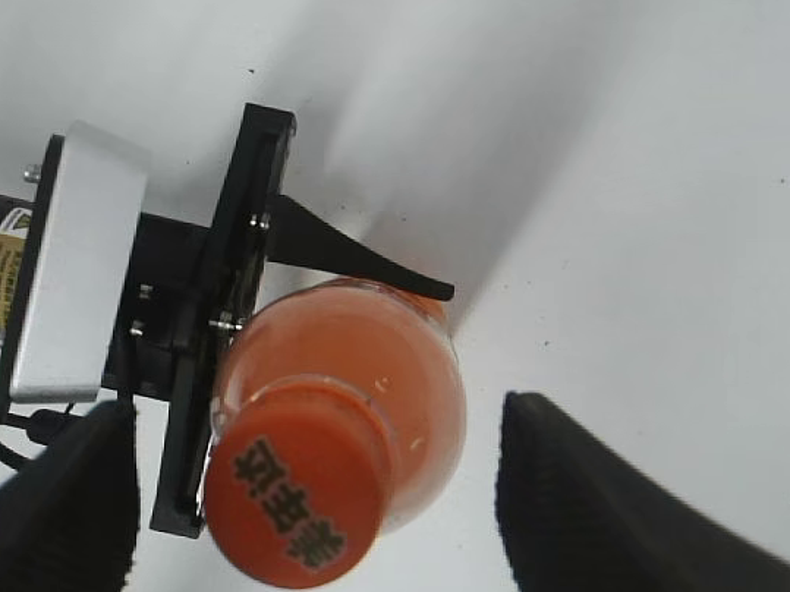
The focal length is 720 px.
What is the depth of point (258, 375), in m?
0.15
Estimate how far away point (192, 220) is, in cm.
35.4
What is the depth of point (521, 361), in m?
0.33
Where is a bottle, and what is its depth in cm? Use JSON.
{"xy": [339, 405], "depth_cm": 11.5}
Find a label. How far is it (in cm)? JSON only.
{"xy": [6, 251], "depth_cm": 24.8}
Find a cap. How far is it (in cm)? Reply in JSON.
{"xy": [296, 488], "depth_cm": 11.0}
